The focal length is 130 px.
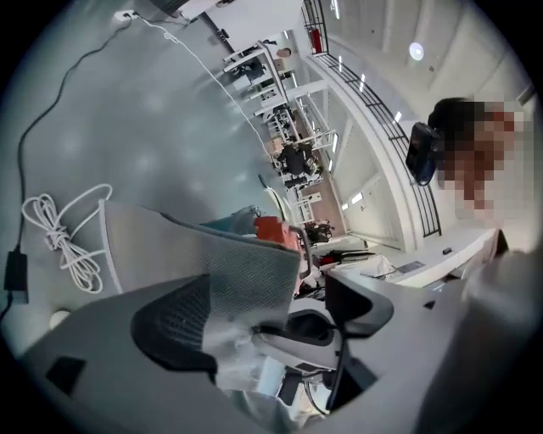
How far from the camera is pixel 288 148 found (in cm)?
252.7

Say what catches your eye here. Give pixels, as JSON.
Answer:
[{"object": "black adapter", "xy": [15, 274]}, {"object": "grey mesh dust bag", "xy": [223, 266]}, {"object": "coiled white cable", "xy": [61, 233]}]

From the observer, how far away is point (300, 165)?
8.408ft

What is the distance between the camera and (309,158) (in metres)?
2.510

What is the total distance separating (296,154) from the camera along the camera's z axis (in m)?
2.494

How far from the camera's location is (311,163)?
2526mm
